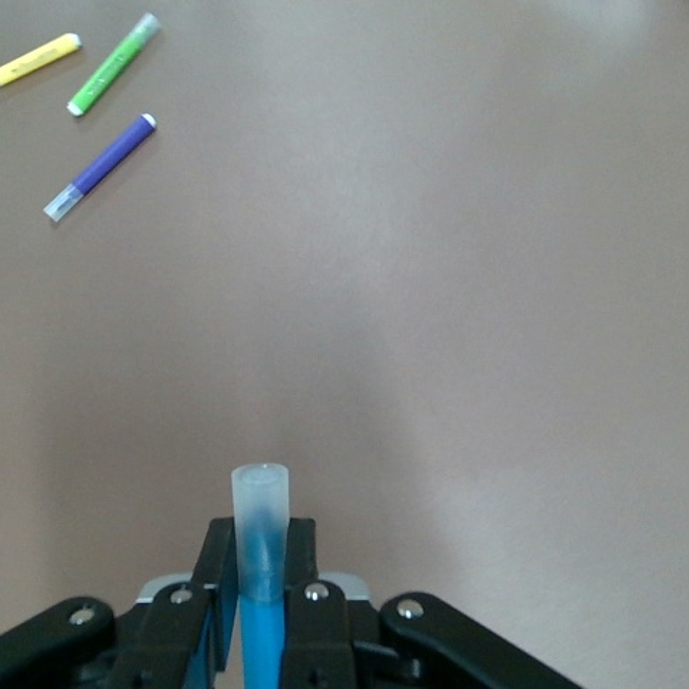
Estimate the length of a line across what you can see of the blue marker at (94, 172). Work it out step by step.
Actual size ≈ 13.0 cm
Edges: (49, 215), (153, 118)
Apparent size = √((153 − 49)² + (215 − 118)²) = 142 px
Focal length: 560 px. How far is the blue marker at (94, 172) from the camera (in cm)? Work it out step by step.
Depth = focal length × actual size ÷ apparent size = 560 × 13.0 ÷ 142 = 51.3 cm
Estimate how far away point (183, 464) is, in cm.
39.8
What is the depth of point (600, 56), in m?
0.449
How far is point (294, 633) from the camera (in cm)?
9.8
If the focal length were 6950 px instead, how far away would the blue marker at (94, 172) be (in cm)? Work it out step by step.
Depth = focal length × actual size ÷ apparent size = 6950 × 13.0 ÷ 142 = 636.3 cm
